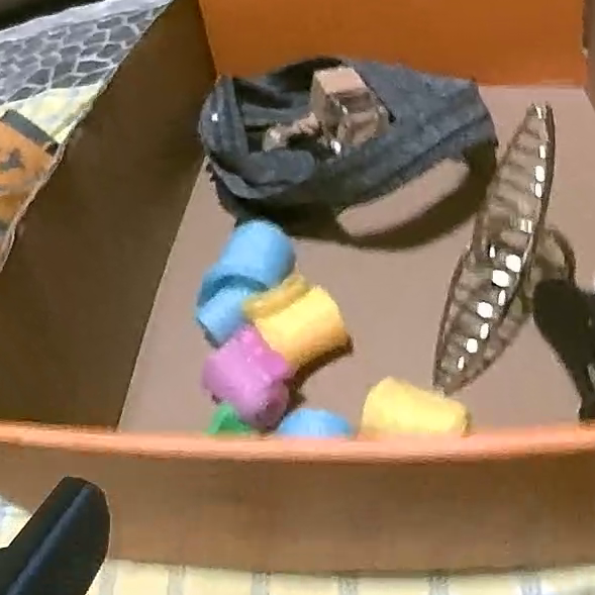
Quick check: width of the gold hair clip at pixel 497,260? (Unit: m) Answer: 0.028m.
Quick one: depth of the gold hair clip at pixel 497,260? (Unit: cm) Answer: 24.5cm.
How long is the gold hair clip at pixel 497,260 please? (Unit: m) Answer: 0.116m.
